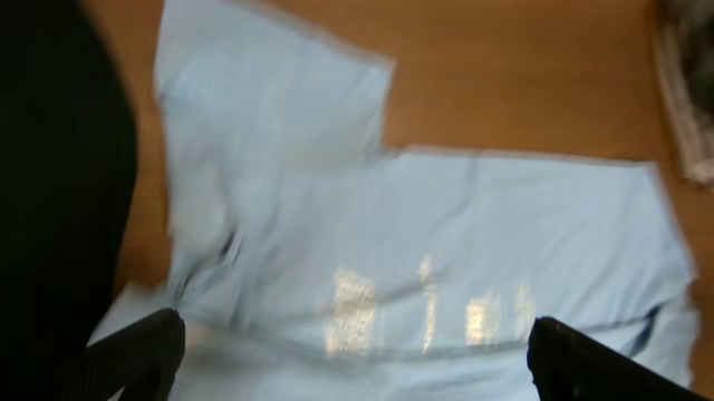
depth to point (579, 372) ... 7.4 centimeters
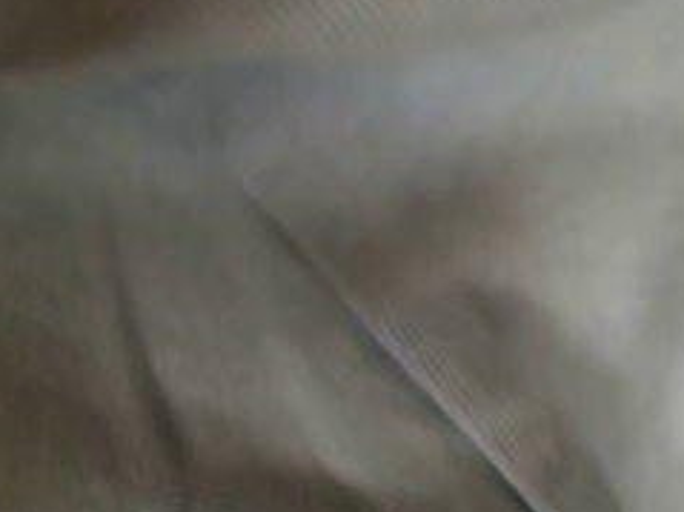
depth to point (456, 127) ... 9.9 centimeters
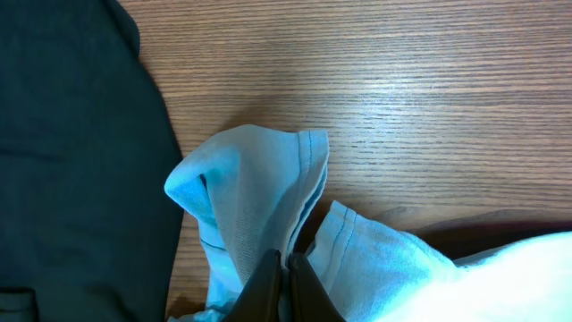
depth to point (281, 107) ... 23.5 centimeters
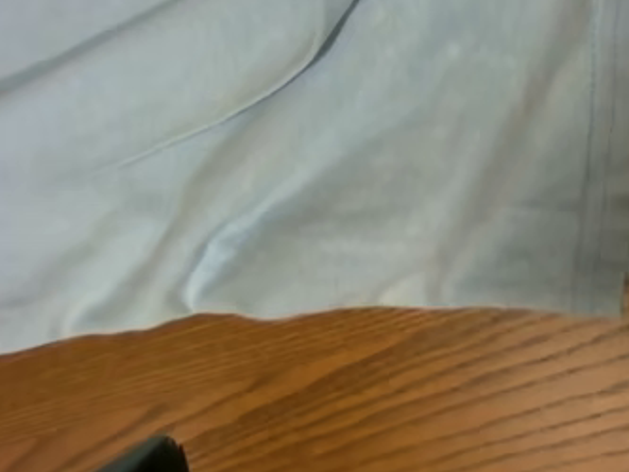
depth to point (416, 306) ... 23.9 centimeters
